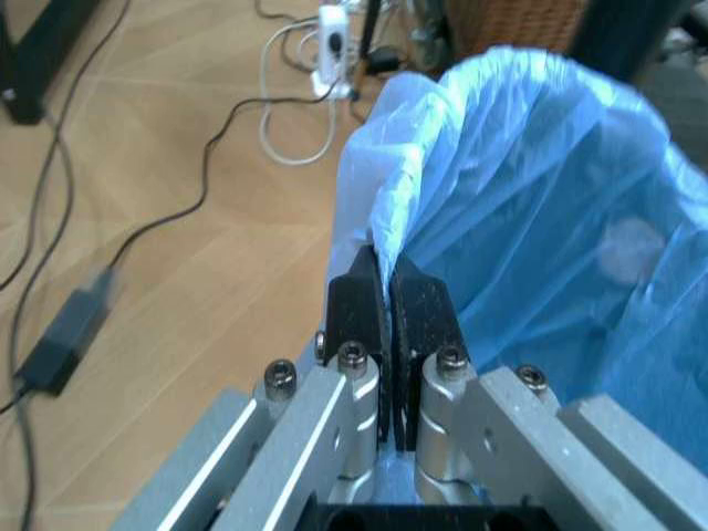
Depth estimate for the spot at [63, 441], please. No need to be exact. -> 51 cm
What depth would a depth sensor at the camera report for the spot at [114, 429]? No need to be exact. -> 52 cm
Give me the depth of the spot at [409, 284]. No need to be exact. -> 10 cm
depth from camera for the spot at [134, 225]
No need to be exact. -> 71 cm
